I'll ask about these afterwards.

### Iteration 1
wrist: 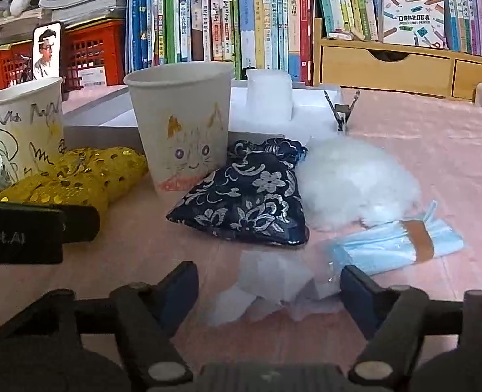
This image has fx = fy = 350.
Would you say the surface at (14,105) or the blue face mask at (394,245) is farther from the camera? the surface at (14,105)
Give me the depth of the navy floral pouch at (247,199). 19.6 cm
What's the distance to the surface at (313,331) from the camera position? 14.3 cm
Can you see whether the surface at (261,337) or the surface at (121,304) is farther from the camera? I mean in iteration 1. the surface at (261,337)
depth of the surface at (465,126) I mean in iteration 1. 38.2 cm

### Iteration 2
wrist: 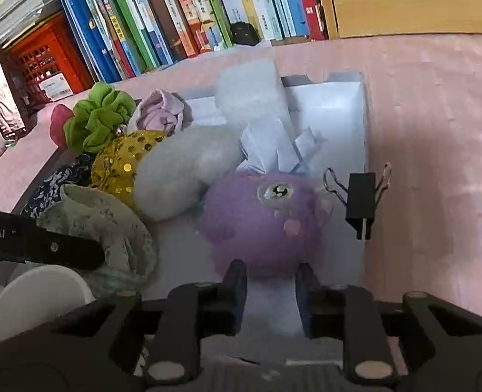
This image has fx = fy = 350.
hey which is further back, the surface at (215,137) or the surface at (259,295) the surface at (215,137)
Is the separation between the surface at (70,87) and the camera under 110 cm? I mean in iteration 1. yes
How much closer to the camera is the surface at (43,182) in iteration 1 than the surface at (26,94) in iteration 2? 30.9 cm
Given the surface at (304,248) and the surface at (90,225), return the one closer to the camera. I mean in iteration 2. the surface at (304,248)
